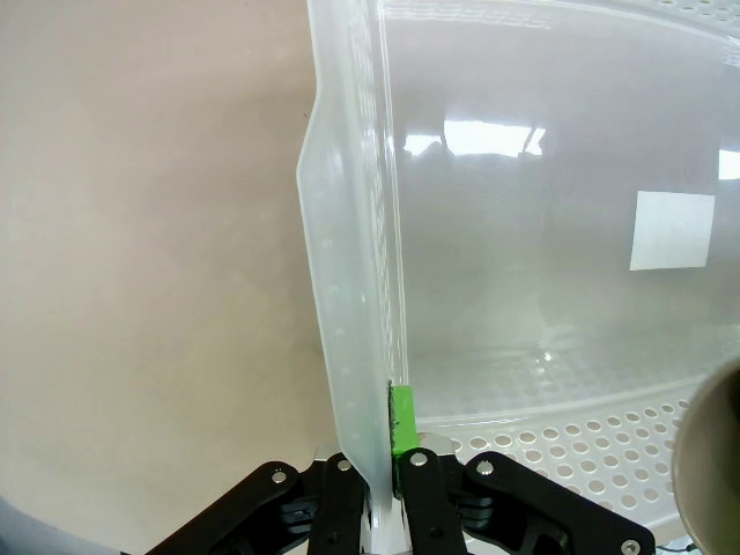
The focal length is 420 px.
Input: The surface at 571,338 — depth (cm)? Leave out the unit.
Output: 17.3
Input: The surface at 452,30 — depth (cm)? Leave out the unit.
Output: 13.0
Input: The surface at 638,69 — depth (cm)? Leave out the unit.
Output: 13.0
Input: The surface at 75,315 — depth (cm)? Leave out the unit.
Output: 18.3
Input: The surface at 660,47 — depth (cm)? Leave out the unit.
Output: 12.5
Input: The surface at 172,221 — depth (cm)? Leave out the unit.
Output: 16.3
